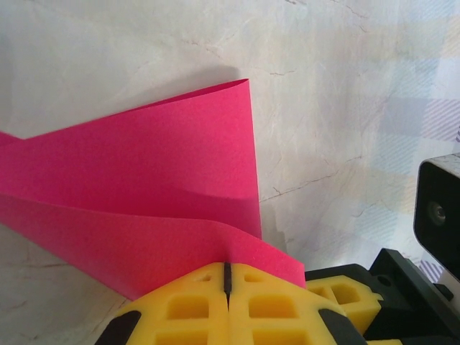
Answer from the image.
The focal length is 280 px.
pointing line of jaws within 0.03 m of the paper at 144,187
No.
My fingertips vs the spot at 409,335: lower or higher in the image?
Higher.
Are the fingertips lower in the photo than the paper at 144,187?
Yes.
